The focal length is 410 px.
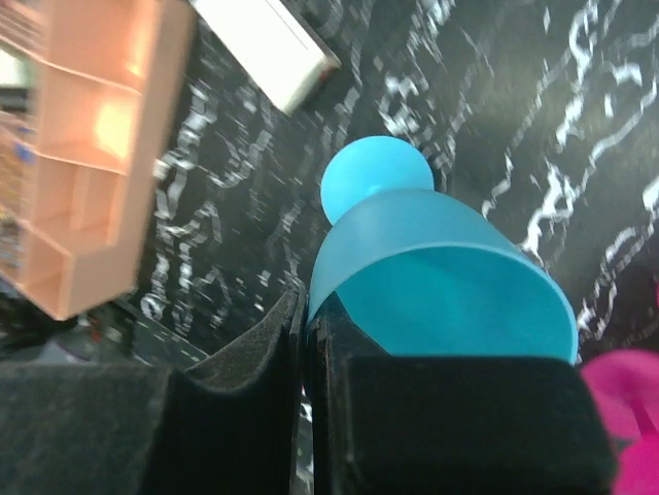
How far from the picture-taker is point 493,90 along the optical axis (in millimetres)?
285

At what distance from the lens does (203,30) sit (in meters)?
0.359

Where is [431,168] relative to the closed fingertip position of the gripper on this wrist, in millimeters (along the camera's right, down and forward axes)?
(87, -81, 167)

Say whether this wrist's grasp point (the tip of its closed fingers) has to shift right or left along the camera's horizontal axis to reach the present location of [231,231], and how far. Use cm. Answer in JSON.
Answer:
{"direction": "left", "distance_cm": 9.1}

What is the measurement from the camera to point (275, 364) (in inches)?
3.21

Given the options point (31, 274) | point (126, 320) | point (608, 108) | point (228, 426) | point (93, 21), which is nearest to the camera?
point (228, 426)

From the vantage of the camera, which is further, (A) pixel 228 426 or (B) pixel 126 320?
(B) pixel 126 320

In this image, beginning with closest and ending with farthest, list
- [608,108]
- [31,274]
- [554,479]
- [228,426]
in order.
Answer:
[554,479] < [228,426] < [608,108] < [31,274]

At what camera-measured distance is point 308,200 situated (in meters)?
0.364

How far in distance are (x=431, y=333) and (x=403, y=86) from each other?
210 mm

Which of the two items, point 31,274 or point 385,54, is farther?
point 31,274

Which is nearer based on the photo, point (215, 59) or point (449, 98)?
point (449, 98)

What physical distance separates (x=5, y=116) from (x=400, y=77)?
38.0 cm

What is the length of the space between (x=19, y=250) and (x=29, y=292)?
6.9 centimetres

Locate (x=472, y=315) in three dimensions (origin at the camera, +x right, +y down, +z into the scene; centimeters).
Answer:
(5.7, 2.5, 16.2)

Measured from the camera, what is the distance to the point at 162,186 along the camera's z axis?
425 mm

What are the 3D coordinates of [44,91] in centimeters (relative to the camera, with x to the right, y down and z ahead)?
(-24.0, -13.4, 33.6)

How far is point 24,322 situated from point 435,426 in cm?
55.1

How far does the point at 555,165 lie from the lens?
28.3cm

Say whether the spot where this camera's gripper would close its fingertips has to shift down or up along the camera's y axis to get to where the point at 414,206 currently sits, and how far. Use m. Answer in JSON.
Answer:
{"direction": "up", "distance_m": 0.032}

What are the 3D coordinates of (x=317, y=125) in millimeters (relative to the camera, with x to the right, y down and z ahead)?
(-11, -106, 342)

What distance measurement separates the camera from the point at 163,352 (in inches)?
19.66

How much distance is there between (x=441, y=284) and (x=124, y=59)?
0.370m

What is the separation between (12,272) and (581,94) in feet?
1.818

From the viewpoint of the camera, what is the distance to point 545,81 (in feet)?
0.892

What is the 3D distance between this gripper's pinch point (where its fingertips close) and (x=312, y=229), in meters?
0.224

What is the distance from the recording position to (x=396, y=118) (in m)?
0.315
